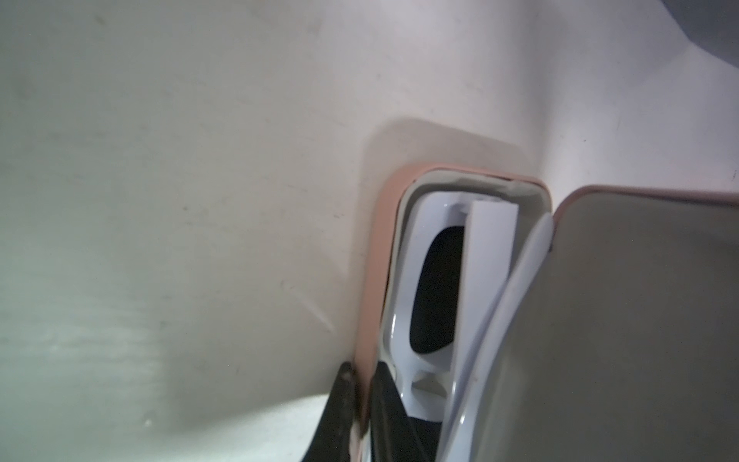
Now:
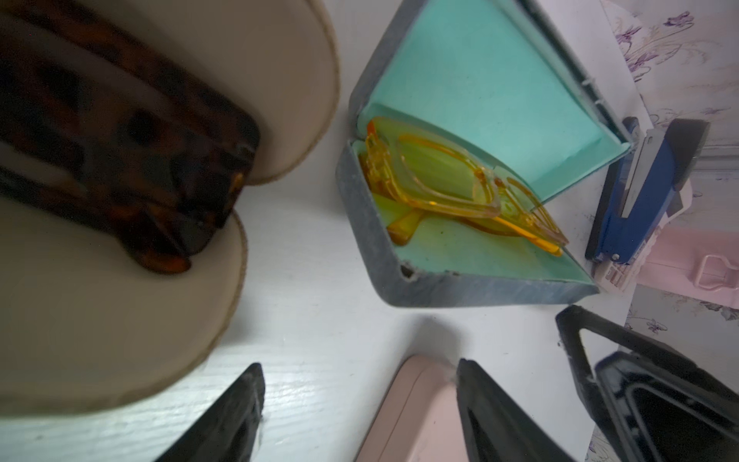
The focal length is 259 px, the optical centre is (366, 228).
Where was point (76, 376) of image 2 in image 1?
moved
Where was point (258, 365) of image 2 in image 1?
moved
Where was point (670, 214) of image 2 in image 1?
out of view
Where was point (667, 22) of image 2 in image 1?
out of view
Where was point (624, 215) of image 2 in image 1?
out of view
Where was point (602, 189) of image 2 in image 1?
out of view
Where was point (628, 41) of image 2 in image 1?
out of view
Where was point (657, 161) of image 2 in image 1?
out of view
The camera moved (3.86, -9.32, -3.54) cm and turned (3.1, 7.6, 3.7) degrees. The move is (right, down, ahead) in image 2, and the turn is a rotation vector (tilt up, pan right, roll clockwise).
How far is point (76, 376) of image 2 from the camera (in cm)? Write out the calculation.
Same point in image 1: it moved, so can't triangulate
Estimated depth ≈ 4.4 cm
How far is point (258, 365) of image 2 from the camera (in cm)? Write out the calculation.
Same point in image 1: it moved, so can't triangulate
Estimated depth ≈ 9.1 cm
